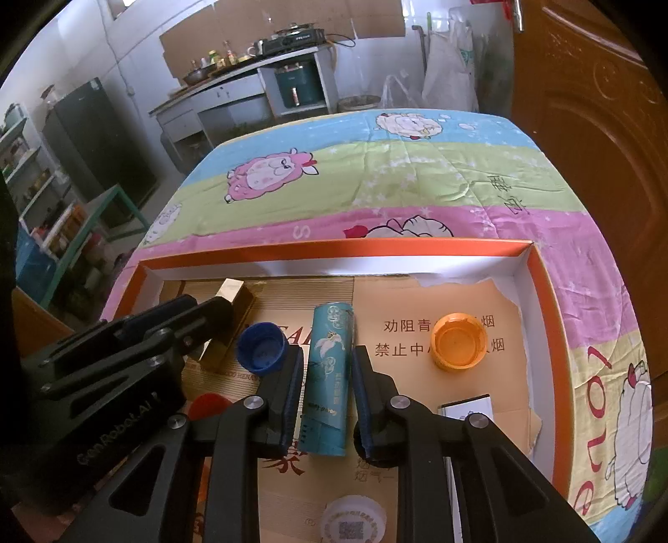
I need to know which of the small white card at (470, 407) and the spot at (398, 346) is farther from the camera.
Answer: The spot at (398, 346).
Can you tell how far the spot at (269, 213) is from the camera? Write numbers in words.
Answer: Nine inches.
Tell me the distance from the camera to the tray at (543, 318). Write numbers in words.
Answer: Four inches.
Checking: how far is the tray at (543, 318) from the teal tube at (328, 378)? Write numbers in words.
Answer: Five inches.
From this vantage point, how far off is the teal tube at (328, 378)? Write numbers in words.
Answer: Five inches.
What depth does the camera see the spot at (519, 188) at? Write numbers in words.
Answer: Seven inches.
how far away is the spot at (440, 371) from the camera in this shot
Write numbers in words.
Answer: Five inches.
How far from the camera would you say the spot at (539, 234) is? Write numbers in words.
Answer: Six inches.
